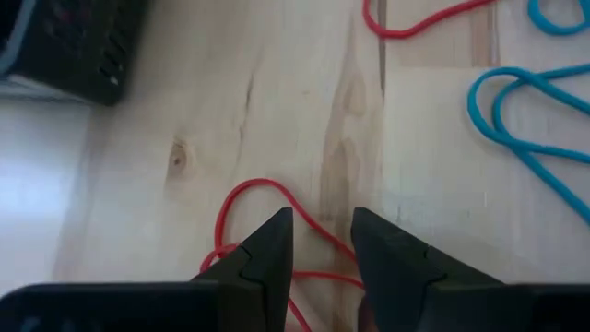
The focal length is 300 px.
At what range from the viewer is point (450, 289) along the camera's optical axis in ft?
0.173

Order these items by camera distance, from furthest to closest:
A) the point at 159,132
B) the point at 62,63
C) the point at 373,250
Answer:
the point at 159,132
the point at 62,63
the point at 373,250

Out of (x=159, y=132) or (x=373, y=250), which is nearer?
(x=373, y=250)

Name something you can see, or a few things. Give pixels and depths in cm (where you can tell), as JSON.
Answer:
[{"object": "red band", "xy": [255, 182]}, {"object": "bin", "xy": [64, 41], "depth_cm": 11.0}]

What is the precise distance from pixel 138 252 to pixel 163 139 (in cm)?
4.9

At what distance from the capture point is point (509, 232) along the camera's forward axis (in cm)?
10.4

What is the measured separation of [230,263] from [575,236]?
115mm

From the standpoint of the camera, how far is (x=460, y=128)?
0.374ft

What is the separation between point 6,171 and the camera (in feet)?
0.469

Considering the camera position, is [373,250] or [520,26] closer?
[373,250]

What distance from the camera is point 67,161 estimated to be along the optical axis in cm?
13.9

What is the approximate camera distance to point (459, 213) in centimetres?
10.9

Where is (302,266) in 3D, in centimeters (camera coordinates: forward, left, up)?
(11.5, -0.2, -3.8)

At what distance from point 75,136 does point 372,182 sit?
13.9cm

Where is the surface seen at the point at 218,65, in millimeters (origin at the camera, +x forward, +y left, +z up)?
(136, 36, 47)

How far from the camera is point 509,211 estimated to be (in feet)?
0.347

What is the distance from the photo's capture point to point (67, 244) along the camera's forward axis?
5.15 inches

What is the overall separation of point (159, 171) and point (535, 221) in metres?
0.147
